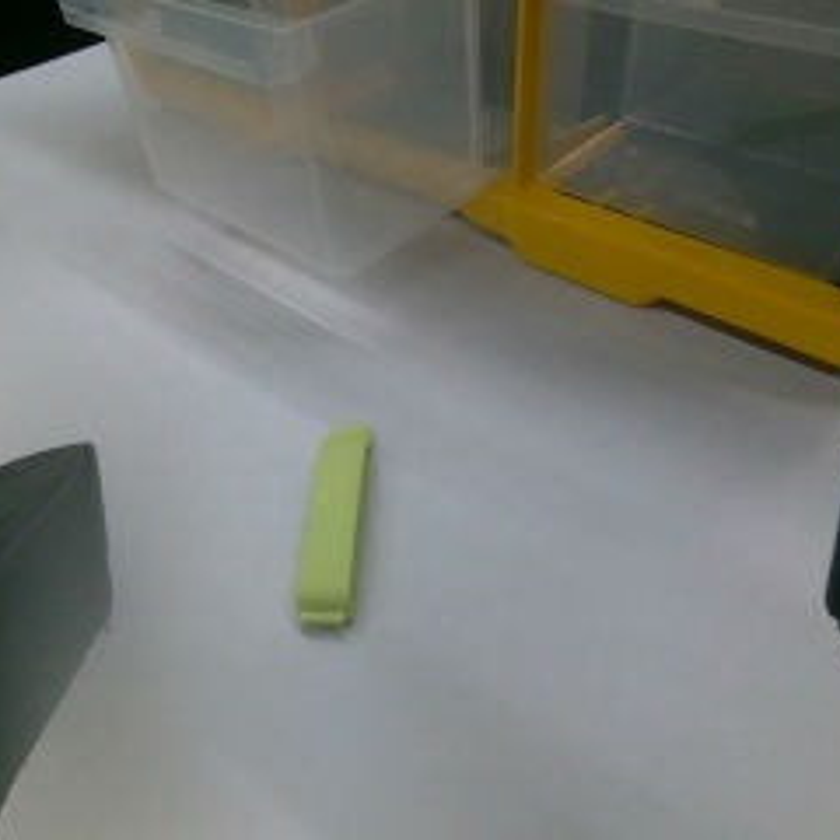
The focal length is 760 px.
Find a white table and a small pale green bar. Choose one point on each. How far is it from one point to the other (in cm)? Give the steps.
White table: at (638, 526), depth ≈ 19.5 cm
Small pale green bar: at (337, 523), depth ≈ 19.7 cm
Difference across the image ≈ 7.7 cm
Depth difference = 19.7 - 19.5 = 0.2 cm
Straight-line distance = √(difference across the image² + depth difference²) = √(7.7² + 0.2²) = 7.7 cm
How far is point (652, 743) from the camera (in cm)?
15.6
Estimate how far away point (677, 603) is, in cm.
17.9
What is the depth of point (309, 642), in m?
0.18
